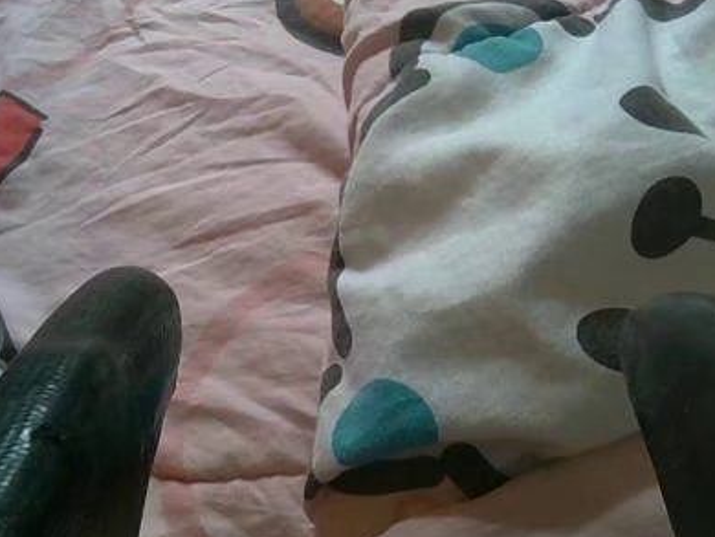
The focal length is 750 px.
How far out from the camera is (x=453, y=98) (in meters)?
0.220

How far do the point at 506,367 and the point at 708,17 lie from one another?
12.8 centimetres

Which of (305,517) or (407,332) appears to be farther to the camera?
(305,517)

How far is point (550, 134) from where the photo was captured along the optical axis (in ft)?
0.641

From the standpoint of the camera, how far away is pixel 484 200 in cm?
19.5

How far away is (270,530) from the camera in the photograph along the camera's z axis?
0.722 feet

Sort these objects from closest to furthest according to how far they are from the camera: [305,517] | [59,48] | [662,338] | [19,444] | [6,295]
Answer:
[19,444], [662,338], [305,517], [6,295], [59,48]

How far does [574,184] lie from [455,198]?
3.2 centimetres

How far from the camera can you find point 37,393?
6.6 centimetres

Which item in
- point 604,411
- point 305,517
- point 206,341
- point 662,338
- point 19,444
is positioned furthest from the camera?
point 206,341

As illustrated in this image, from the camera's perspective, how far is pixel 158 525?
226mm

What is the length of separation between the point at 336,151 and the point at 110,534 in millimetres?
216

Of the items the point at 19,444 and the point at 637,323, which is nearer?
the point at 19,444

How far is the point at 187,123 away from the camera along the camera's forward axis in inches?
12.30

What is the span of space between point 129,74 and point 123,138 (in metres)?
0.040

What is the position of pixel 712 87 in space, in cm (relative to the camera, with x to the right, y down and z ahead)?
(9.9, -5.1, 20.6)

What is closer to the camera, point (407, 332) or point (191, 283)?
point (407, 332)

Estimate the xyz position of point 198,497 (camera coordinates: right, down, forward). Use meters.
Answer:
(-0.050, 0.072, 0.229)

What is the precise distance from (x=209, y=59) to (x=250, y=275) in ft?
0.397

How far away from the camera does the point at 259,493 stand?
0.742 ft

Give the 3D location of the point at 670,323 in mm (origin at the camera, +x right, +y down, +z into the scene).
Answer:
(39, 7, 92)

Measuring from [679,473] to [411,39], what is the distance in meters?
0.187

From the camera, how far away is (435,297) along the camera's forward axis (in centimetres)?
18.8
